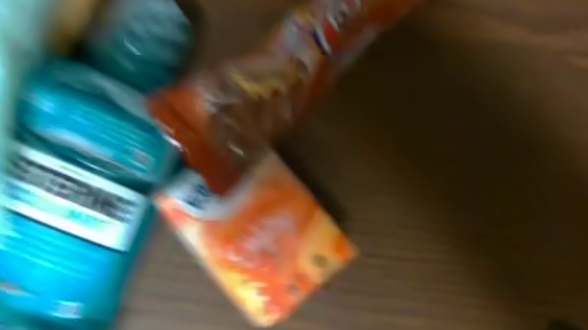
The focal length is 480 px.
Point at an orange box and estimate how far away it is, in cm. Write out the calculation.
Pixel: (259, 238)
Endpoints: (205, 270), (305, 186)
Span in the image = √((305 - 205)² + (270 - 186)²) = 131 px
Real span ≈ 5.6 cm
Depth = focal length × real span / span in the image = 480 × 5.6 / 131 = 20.5 cm
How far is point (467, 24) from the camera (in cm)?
26.2
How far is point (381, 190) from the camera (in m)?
0.24
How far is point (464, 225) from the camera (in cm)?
25.0
